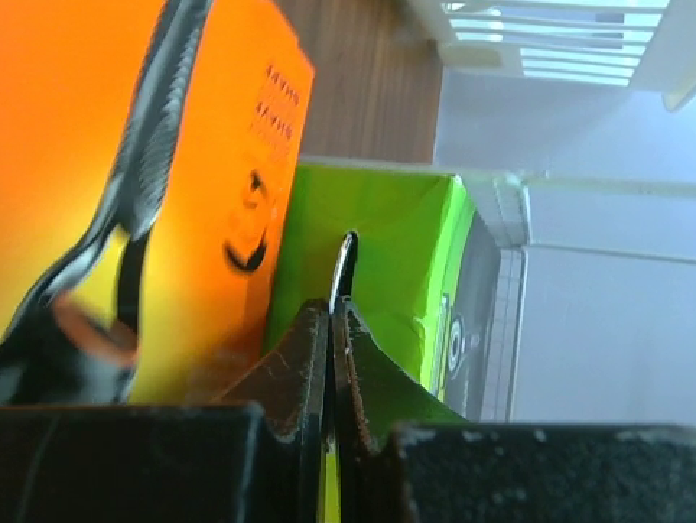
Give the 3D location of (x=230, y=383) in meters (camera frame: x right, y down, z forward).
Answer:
(-0.029, 0.030, 0.141)

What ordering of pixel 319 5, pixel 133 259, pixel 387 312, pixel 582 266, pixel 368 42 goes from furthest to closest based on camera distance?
pixel 582 266
pixel 368 42
pixel 319 5
pixel 387 312
pixel 133 259

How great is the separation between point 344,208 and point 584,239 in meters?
0.325

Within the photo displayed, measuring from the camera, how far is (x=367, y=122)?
0.938 feet

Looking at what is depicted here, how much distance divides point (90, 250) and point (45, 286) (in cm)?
1.0

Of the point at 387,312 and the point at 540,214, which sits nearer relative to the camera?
the point at 387,312

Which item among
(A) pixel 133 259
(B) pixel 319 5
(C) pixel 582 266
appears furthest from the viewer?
(C) pixel 582 266

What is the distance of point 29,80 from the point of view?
79mm

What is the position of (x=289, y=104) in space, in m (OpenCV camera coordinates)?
(-0.016, -0.043, 0.153)

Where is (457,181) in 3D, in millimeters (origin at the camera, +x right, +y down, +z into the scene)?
(31, -23, 160)

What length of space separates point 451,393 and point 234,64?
0.426 feet

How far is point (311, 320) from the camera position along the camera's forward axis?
0.125 metres

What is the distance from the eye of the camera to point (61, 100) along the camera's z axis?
8.5 cm

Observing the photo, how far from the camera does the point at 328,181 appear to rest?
161 millimetres

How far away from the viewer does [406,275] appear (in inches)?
6.00

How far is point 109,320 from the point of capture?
100mm

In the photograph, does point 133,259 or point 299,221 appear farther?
point 299,221

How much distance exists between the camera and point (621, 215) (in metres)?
0.423

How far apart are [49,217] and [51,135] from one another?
0.013 m

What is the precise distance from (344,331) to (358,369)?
2.1 cm

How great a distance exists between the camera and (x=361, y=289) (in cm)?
15.4

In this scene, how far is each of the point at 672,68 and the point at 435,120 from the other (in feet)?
0.588
